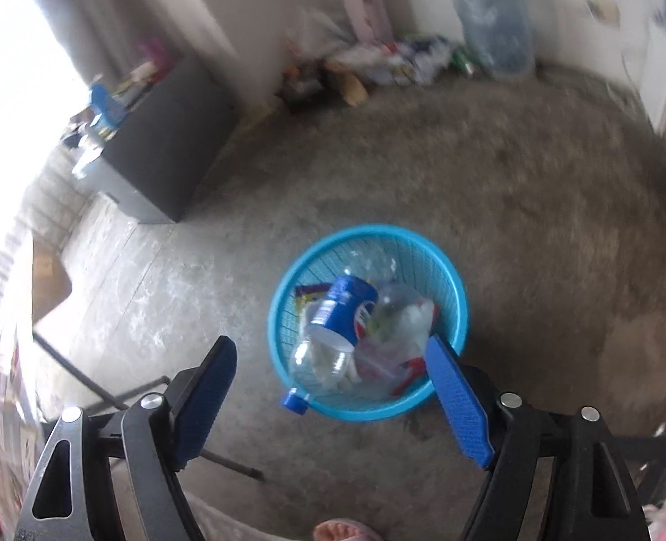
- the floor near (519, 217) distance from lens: 22.4 in
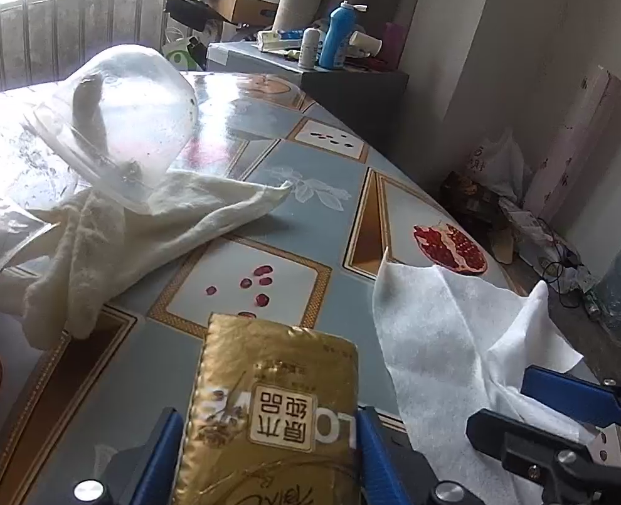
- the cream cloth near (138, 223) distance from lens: 6.7 in
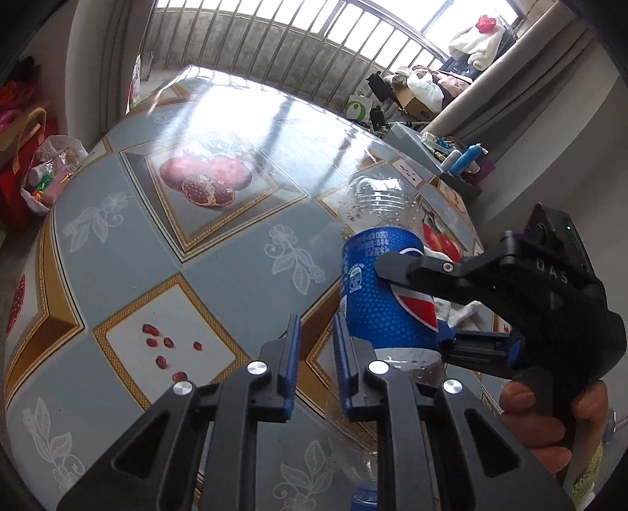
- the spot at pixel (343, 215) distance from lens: 9.3 in
